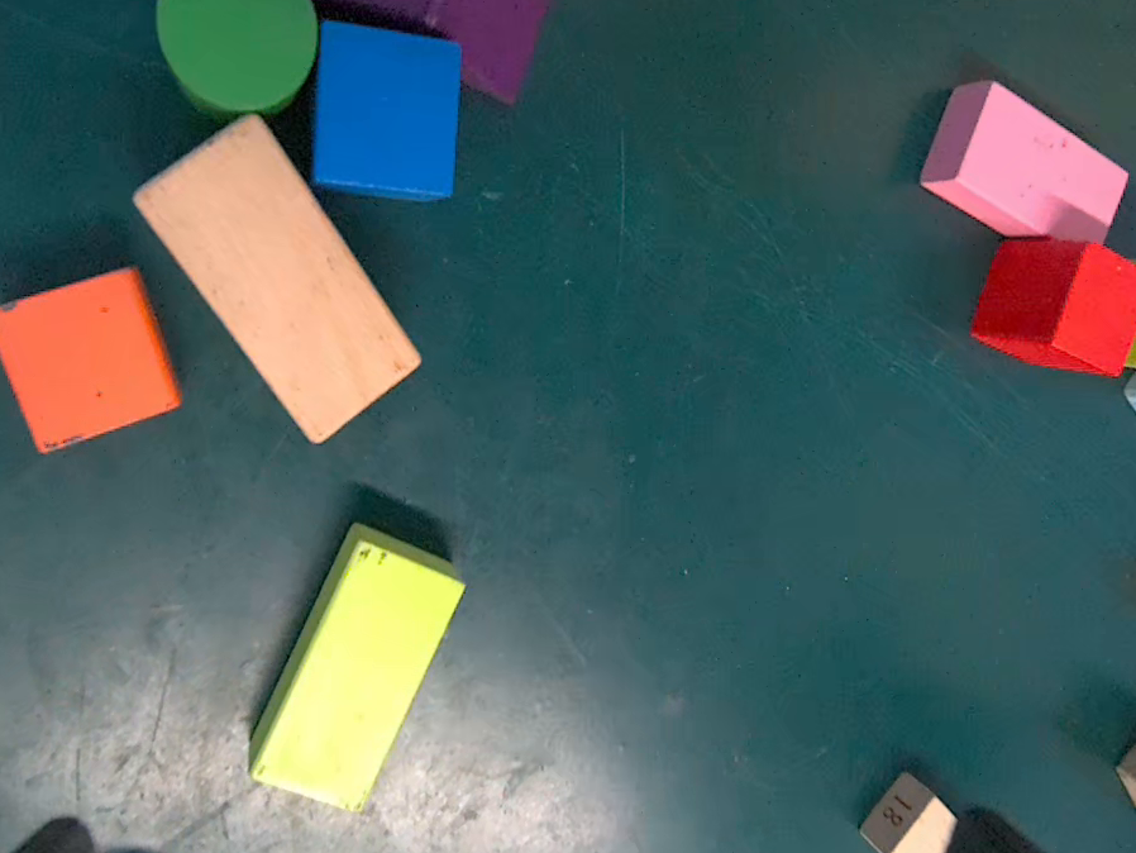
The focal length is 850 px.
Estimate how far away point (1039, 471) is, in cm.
28.1
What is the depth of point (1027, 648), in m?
0.291
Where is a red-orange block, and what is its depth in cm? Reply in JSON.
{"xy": [74, 339], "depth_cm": 17.7}
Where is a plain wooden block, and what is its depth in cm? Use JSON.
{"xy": [234, 213], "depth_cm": 17.0}
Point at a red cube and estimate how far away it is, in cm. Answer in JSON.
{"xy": [1060, 298], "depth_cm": 23.7}
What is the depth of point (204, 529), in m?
0.204
